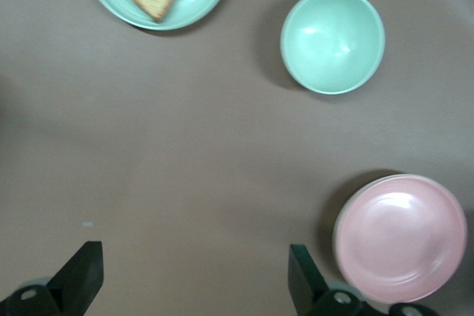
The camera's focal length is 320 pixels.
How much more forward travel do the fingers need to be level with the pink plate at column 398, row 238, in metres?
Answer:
The pink plate at column 398, row 238: 0.307 m.
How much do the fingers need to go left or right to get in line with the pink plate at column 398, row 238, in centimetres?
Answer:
Just about 29.0 cm right.
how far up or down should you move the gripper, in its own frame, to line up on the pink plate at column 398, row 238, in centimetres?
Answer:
You'd move 11.3 cm down.
